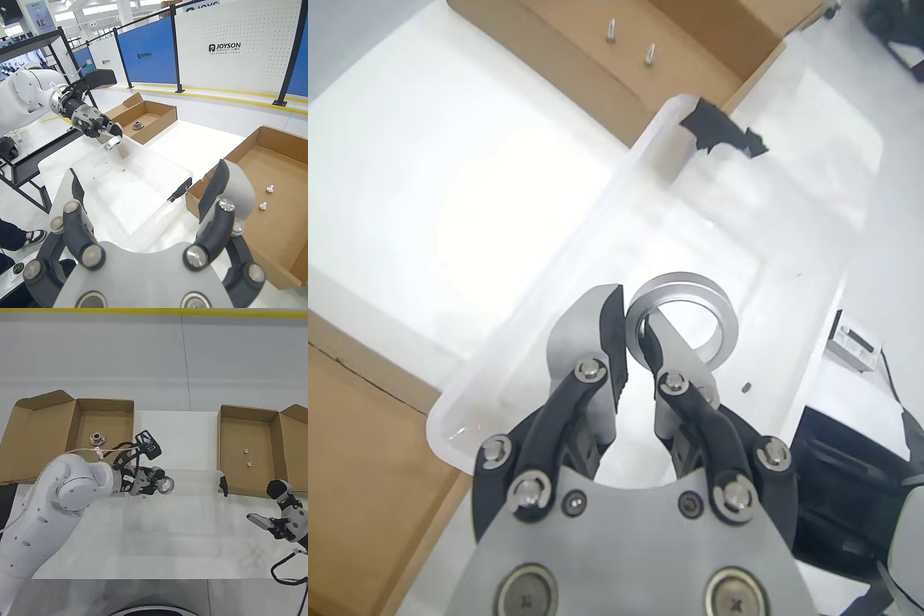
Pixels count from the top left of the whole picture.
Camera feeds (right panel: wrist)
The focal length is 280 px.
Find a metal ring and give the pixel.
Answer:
[687,283]

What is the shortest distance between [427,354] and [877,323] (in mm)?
1457

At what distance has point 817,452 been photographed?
0.615 m

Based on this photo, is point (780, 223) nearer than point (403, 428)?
No

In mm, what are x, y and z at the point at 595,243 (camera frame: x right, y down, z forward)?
(-21, -65, 285)

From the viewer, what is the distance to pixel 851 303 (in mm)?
1049

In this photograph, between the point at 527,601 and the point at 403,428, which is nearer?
the point at 527,601

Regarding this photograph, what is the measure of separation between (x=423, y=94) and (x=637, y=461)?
42.7 cm

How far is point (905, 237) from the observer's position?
47.29 inches

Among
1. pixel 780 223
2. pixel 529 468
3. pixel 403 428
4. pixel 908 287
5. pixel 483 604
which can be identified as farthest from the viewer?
pixel 908 287

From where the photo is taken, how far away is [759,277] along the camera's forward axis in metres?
0.324

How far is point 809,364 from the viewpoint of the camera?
0.321m

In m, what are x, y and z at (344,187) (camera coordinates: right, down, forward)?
(-0.251, -0.110, 0.246)

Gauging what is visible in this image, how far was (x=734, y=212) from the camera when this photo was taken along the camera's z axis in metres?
0.329

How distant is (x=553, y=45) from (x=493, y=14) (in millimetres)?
80

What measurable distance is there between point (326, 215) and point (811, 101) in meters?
0.606

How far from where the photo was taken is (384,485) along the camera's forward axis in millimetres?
217

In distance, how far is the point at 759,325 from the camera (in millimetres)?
314

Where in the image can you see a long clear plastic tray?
(543, 281)
